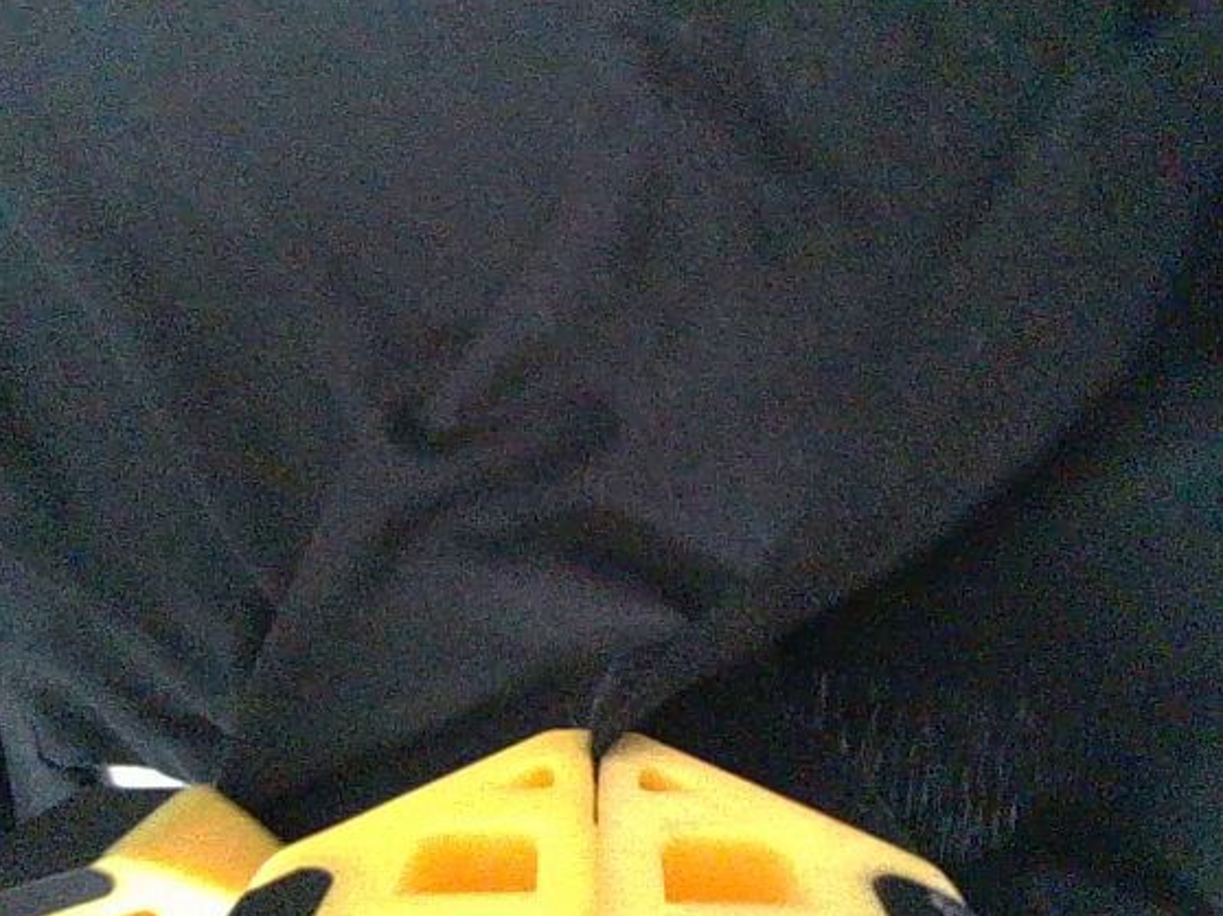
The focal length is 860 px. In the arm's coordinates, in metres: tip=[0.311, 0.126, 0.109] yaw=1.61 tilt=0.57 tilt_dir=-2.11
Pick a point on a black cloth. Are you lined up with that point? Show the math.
Black cloth: at (551, 268)
Going straight down, the gripper lands at: (801, 582)
Gap right in the picture ≈ -0.058 m
Gap up in the picture ≈ 0.059 m
Picture right, in the arm's axes = (cos(yaw), sin(yaw)) = (cos(1.61), sin(1.61)) = (-0.039, 0.999)
Picture up, in the arm's axes = (-sin(yaw), cos(yaw)) = (-0.999, -0.039)
Move = gap right * picture right + gap up * picture up = -0.058 * (-0.039, 0.999) + 0.059 * (-0.999, -0.039) = (-0.057, -0.060) m
Goal = tip + move = (0.311, 0.126) + (-0.057, -0.060) = (0.254, 0.066) m
Distance to move = sqrt((-0.057)^2 + (-0.060)^2) = 0.083 m
Lined up (within 0.02 m)? 0.083 >= 0.02, so no
